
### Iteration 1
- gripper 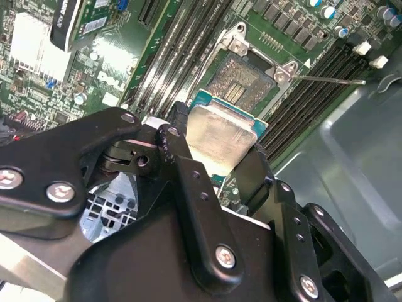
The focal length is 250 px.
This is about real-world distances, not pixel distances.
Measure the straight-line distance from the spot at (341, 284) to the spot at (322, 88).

Roughly 17.9 centimetres in a straight line.


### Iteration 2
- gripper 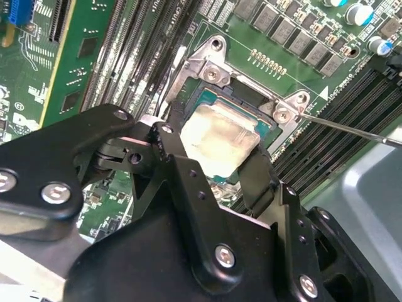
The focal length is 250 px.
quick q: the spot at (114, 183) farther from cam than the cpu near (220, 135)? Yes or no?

Yes

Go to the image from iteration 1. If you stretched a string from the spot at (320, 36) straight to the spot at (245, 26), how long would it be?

They're about 6.2 centimetres apart.

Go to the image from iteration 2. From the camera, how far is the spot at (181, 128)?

Close to 12.0 centimetres.

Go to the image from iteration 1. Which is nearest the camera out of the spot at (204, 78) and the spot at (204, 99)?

That's the spot at (204, 99).

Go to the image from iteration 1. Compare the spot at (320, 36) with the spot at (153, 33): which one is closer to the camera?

Closer: the spot at (153, 33)

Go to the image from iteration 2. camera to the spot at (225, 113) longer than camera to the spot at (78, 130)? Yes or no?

Yes

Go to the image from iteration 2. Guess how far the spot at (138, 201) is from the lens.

It's roughly 10.2 centimetres from the lens.

